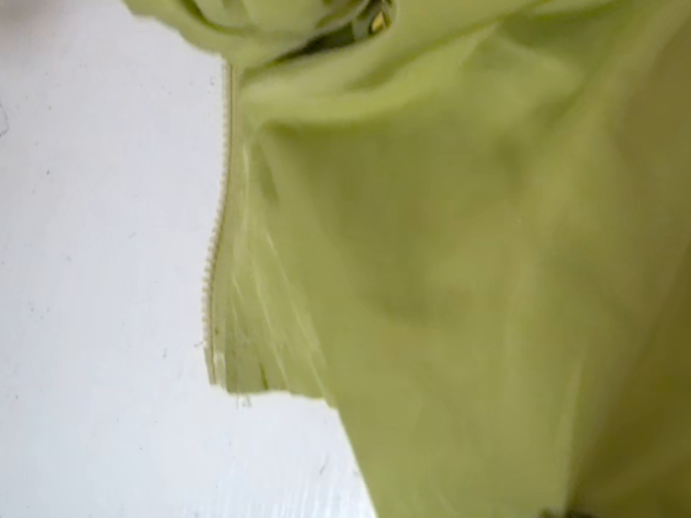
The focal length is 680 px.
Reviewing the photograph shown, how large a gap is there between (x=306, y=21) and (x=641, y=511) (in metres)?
0.163

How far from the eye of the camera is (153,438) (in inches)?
11.96

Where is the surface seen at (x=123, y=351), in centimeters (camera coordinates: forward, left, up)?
(31.9, 8.2, -3.3)

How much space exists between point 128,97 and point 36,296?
3.64 inches

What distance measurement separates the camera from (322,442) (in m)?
0.251

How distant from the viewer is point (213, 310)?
0.287 m

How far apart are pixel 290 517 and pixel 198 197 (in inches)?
4.72

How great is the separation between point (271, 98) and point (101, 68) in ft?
0.519

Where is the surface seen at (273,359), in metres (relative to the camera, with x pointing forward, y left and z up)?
(0.261, 0.021, -0.032)

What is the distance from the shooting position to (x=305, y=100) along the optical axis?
203mm

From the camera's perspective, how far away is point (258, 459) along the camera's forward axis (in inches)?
10.60

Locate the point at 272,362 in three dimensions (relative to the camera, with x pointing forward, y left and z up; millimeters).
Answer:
(263, 21, -33)

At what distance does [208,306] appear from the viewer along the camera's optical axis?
0.947ft

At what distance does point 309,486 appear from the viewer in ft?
0.833

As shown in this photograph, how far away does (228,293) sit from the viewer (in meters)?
0.281

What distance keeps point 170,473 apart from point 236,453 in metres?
0.034

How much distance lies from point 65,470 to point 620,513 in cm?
28.1

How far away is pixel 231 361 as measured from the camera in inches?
10.98
